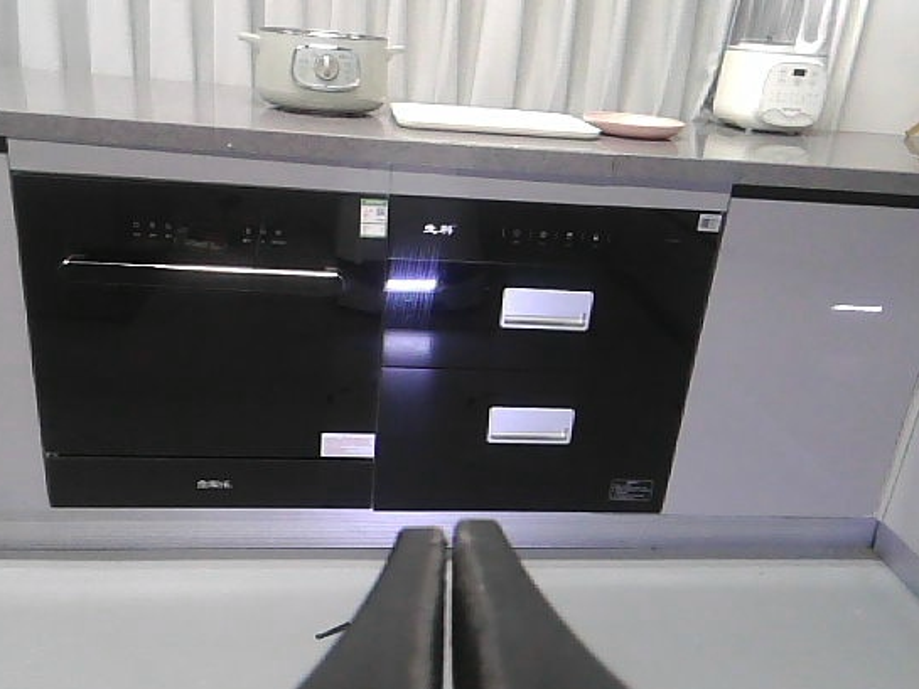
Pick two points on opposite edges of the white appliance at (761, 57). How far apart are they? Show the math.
Real size: about 22.1 cm
Edge pixels: (725, 50), (827, 71)
Apparent size = sqrt((827 - 725)^2 + (71 - 50)^2) = 104 px
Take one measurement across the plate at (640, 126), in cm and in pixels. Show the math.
Real size: about 17.9 cm
Edge pixels: (585, 120), (679, 131)
Apparent size = sqrt((679 - 585)^2 + (131 - 120)^2) = 95 px
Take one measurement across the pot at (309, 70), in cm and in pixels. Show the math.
Real size: about 23.7 cm
Edge pixels: (254, 66), (385, 76)
Apparent size = sqrt((385 - 254)^2 + (76 - 66)^2) = 131 px
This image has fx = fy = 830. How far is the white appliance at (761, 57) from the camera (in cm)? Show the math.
Depth = focal length * real size / apparent size = 830 * 22.1 / 104 = 176.4 cm
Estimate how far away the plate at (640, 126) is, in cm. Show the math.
Depth = focal length * real size / apparent size = 830 * 17.9 / 95 = 156.4 cm
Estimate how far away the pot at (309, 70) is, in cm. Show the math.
Depth = focal length * real size / apparent size = 830 * 23.7 / 131 = 150.2 cm
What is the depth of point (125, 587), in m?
1.537
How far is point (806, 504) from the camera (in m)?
1.747
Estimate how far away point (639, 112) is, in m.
2.016
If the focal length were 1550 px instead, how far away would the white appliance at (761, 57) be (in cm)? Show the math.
Depth = focal length * real size / apparent size = 1550 * 22.1 / 104 = 329.4 cm
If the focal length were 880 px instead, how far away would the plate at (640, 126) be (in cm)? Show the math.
Depth = focal length * real size / apparent size = 880 * 17.9 / 95 = 165.8 cm
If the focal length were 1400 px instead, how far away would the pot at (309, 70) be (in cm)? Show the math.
Depth = focal length * real size / apparent size = 1400 * 23.7 / 131 = 253.3 cm
